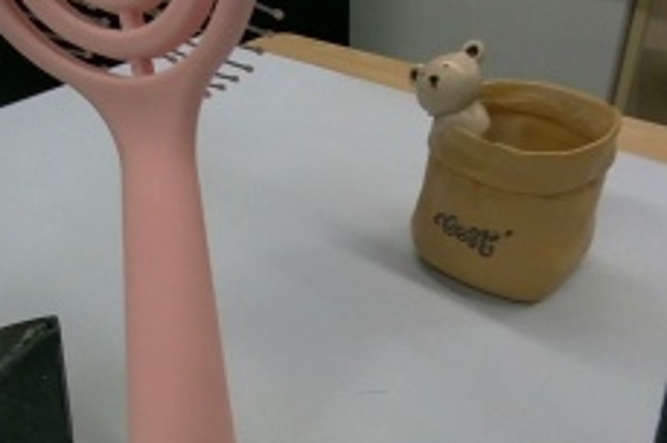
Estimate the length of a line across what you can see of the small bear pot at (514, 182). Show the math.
Actual size ≈ 9.7 cm
Opposite edges: (463, 281), (522, 82)
Apparent size = √((522 - 463)² + (281 - 82)²) = 208 px
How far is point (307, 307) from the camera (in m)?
0.302
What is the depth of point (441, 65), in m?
0.255
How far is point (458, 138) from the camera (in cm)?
26.1
